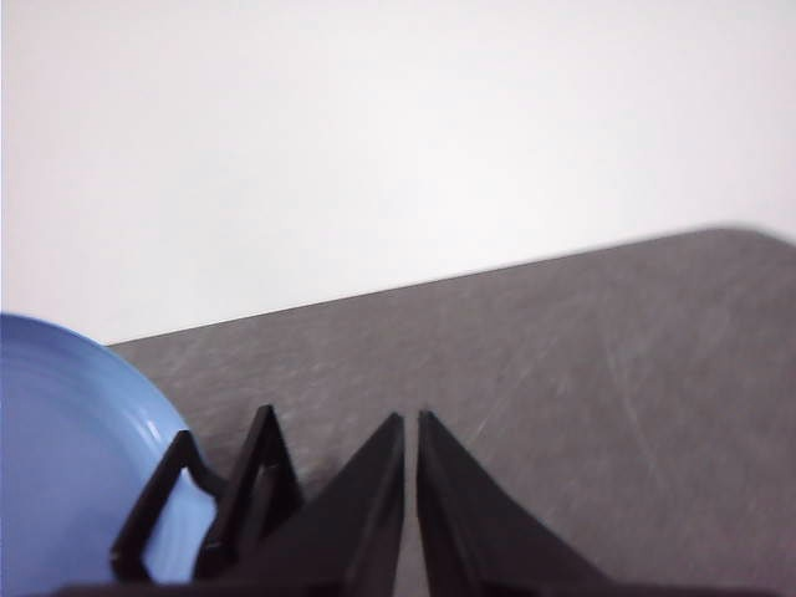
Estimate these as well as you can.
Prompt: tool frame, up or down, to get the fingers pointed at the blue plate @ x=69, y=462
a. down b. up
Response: a

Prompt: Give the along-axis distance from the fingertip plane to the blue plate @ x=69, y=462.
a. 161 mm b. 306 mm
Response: a

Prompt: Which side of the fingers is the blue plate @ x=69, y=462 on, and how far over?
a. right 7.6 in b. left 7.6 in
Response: b

